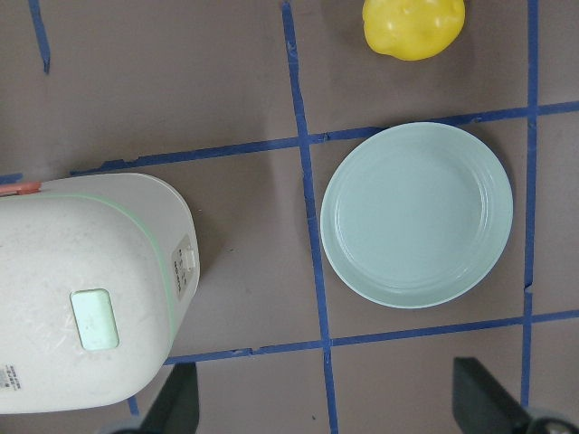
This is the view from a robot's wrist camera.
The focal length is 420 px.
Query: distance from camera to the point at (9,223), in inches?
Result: That's 10.7 in.
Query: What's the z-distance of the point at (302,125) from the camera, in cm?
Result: The depth is 43.4 cm.
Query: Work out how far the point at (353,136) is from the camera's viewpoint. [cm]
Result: The camera is 43.8 cm from the point at (353,136).
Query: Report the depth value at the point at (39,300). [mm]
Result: About 280 mm.
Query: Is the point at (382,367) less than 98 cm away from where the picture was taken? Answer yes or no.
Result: yes
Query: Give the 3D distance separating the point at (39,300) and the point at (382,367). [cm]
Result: About 38.2 cm, straight-line.
